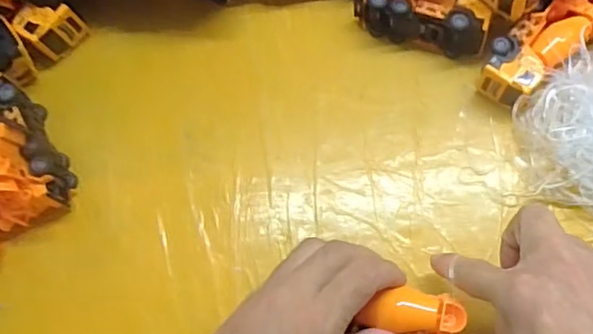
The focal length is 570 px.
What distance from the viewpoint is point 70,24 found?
0.479 metres

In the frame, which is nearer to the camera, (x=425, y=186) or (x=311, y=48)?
(x=425, y=186)

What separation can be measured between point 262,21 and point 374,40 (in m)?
0.092

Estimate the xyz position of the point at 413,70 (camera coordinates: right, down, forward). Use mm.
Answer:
(93, -75, 451)

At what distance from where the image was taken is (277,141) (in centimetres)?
44.3

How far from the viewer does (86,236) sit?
1.421ft

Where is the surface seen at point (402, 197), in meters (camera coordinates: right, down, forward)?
(0.079, 0.023, 0.417)

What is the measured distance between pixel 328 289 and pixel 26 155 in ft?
0.777

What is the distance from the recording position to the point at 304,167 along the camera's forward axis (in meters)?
0.434

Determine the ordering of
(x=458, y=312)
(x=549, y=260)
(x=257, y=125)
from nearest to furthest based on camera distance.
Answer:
1. (x=549, y=260)
2. (x=458, y=312)
3. (x=257, y=125)

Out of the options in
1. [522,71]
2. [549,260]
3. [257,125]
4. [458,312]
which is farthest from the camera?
[257,125]

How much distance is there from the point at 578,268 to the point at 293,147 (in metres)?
0.226

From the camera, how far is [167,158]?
0.449m

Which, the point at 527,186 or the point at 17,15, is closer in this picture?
the point at 527,186

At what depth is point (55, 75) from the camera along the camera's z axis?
1.604 feet

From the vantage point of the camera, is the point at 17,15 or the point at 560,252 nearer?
the point at 560,252

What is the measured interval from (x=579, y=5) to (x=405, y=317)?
0.278m

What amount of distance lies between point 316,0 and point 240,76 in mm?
92

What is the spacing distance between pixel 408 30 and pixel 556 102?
0.413ft

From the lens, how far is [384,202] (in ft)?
1.367

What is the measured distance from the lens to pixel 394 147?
0.431 metres

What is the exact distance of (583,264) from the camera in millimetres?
288

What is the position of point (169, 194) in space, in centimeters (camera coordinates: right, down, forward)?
(-9.2, 2.1, 43.9)
